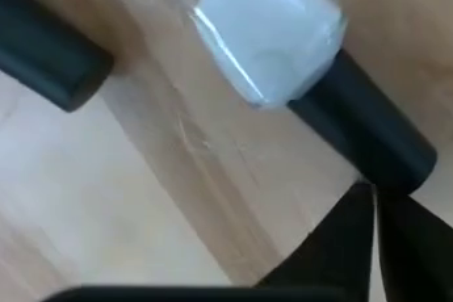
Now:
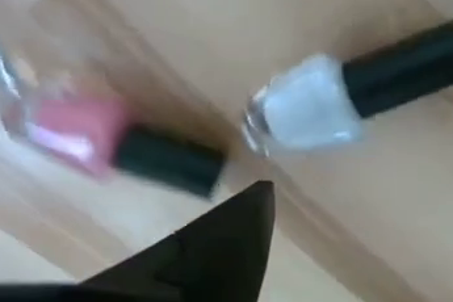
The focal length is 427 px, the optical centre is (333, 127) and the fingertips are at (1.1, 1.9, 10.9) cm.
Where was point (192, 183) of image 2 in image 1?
[44, 80]
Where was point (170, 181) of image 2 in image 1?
[5, 67]
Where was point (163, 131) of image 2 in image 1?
out of view
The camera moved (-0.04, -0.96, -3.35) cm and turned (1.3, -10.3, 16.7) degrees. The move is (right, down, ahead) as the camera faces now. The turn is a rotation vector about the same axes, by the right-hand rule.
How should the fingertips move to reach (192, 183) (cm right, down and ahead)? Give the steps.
Match in image 1: (44, 80)
Lens distortion: small
Without the rotation = (44, 80) rotated by (-1.3, 10.3, -16.7) degrees = (144, 160)
Parallax in x = 144 - 192 = -48 px
Pixels from centre = 144 - 333 = -189 px
Depth = (focal length * move right - pixels from centre * move ahead) / parallax = (427 * (-0.04) - (-189) * (-3.35)) / (-48) = (-17.08 - 633.15) / (-48) = -650.23 / (-48) = 13.5 cm
Right of the camera = (x - centre x) * depth / focal length = (192 - 333) * 13.5 / 427 = -4.5 cm
Down from the camera = (y - centre y) * depth / focal length = (183 - 127) * 13.5 / 427 = 1.8 cm
From the fingertips = (right, down, depth) - fingertips = (-4.5, 1.8, 13.5) - (1.1, 1.9, 10.9) = (-5.6, -0.1, 2.6) cm
Would the fingertips close on that exact spot? no
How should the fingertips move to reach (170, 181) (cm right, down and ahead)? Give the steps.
Match in image 1: (5, 67)
Lens distortion: small
Without the rotation = (5, 67) rotated by (-1.3, 10.3, -16.7) degrees = (111, 158)
Parallax in x = 111 - 170 = -59 px
Pixels from centre = 111 - 333 = -222 px
Depth = (focal length * move right - pixels from centre * move ahead) / parallax = (427 * (-0.04) - (-222) * (-3.35)) / (-59) = (-17.08 - 743.7) / (-59) = -760.78 / (-59) = 12.9 cm
Right of the camera = (x - centre x) * depth / focal length = (170 - 333) * 12.9 / 427 = -4.9 cm
Down from the camera = (y - centre y) * depth / focal length = (181 - 127) * 12.9 / 427 = 1.6 cm
From the fingertips = (right, down, depth) - fingertips = (-4.9, 1.6, 12.9) - (1.1, 1.9, 10.9) = (-6.0, -0.3, 2.0) cm
Would the fingertips close on that exact spot? no
